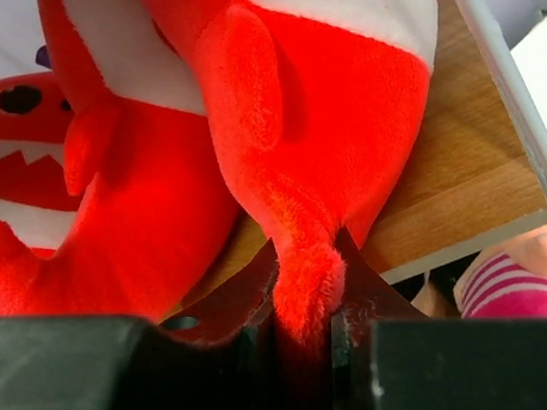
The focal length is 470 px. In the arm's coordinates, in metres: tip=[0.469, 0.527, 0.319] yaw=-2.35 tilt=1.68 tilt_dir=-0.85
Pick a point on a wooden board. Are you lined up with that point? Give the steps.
Wooden board: at (468, 193)
Going straight down, the gripper lands at: (313, 234)
Gap right in the picture ≈ 0.047 m
Gap up in the picture ≈ 0.010 m
Picture right, in the arm's axes = (cos(yaw), sin(yaw)) = (cos(-2.35), sin(-2.35)) = (-0.703, -0.711)
Picture up, in the arm's axes = (-sin(yaw), cos(yaw)) = (0.711, -0.703)
Move = gap right × picture right + gap up × picture up = 0.047 × (-0.703, -0.711) + 0.010 × (0.711, -0.703) = (-0.026, -0.040) m
Target = tip + move = (0.469, 0.527) + (-0.026, -0.040) = (0.443, 0.487) m
Distance to move = √((-0.026)² + (-0.040)²) = 0.048 m
Lined up (within 0.02 m)? 0.048 ≥ 0.02, so no
